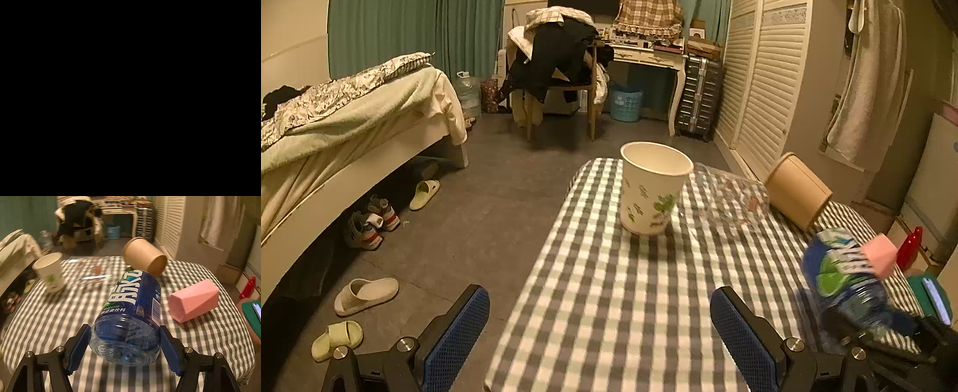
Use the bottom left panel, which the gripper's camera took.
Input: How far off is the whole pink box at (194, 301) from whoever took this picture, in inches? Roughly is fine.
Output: I'd say 6 inches.
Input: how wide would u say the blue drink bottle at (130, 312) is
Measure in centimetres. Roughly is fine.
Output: 6 centimetres, roughly.
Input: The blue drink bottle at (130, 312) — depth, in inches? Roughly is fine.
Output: The blue drink bottle at (130, 312) sits about 4 inches away.
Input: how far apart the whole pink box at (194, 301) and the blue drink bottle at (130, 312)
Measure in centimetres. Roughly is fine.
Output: 13 centimetres or so.
